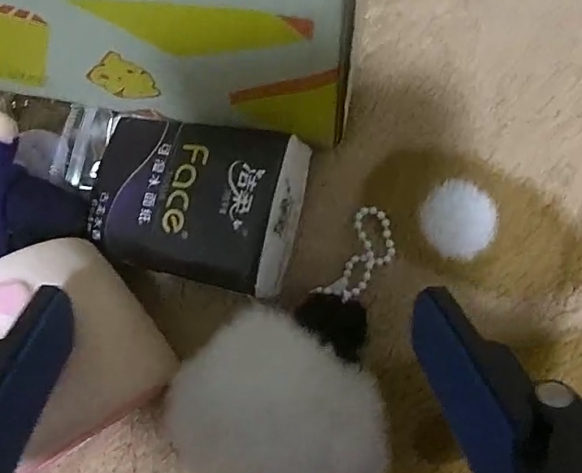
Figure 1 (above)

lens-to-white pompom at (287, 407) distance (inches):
4.4
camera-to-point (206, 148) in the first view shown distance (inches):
5.5
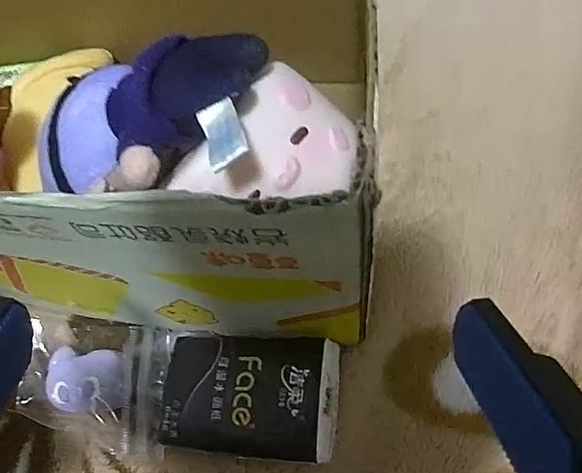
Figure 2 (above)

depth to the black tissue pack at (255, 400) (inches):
6.8
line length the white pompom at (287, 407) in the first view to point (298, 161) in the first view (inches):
2.7
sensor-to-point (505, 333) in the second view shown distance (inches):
3.8
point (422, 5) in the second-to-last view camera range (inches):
6.9
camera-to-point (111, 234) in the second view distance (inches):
4.8
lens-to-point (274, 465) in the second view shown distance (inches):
7.3
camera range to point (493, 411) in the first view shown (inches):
3.1
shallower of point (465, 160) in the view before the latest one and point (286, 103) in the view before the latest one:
point (286, 103) in the view before the latest one
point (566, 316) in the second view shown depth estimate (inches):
7.7
